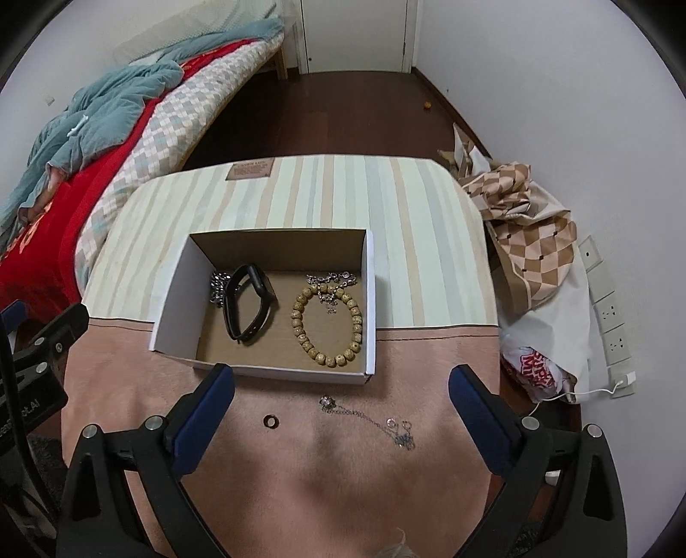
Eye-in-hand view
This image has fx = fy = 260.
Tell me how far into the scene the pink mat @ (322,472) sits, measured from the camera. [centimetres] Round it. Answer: 20 centimetres
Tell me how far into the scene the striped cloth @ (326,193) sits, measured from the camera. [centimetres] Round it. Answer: 34 centimetres
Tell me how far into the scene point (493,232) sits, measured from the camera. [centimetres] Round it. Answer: 59 centimetres
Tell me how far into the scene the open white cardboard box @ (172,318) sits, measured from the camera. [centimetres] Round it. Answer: 20 centimetres
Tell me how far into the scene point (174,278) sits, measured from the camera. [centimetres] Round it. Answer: 21 centimetres
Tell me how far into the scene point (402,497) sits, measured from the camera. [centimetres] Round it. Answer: 18 centimetres
